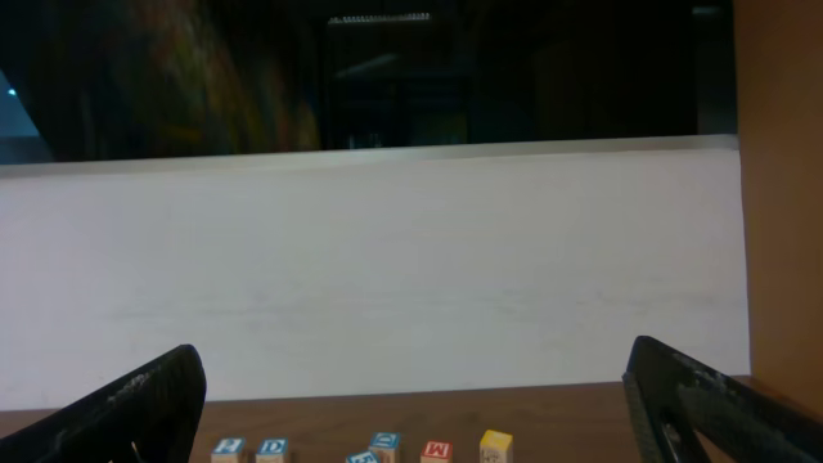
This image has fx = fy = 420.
How far ahead of the fingertips, along the gripper's axis, is the block seen at [498, 441] in millimeters?
Answer:
258
Which way is the block seen at [498, 441] from the gripper, left or right?
Answer:
right
In the robot's wrist image, does the tool tip move up or down to aim at the block seen at [498, 441]?
Answer:
down
